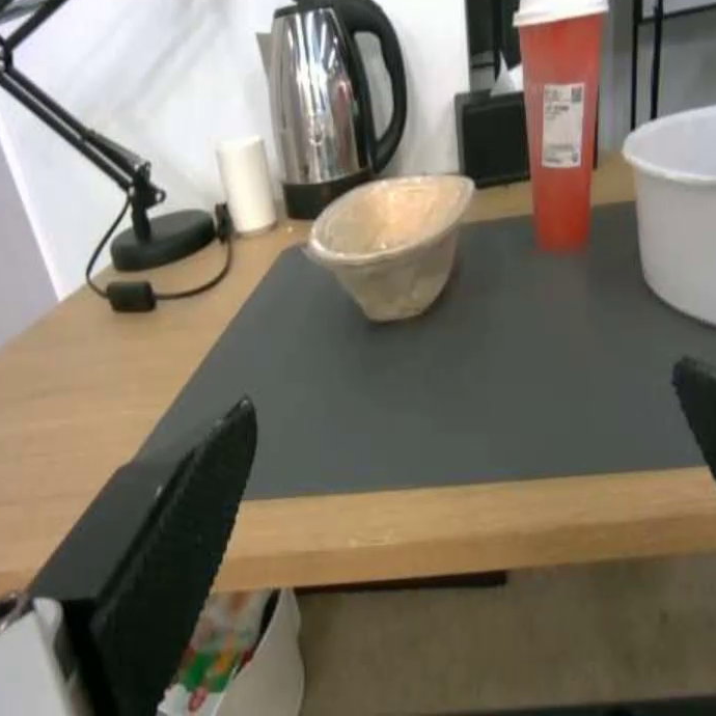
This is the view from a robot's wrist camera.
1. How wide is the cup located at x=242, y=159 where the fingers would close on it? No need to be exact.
6 cm
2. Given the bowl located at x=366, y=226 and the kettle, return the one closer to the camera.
The bowl
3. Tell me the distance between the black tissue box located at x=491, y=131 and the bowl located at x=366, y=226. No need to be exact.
29 cm
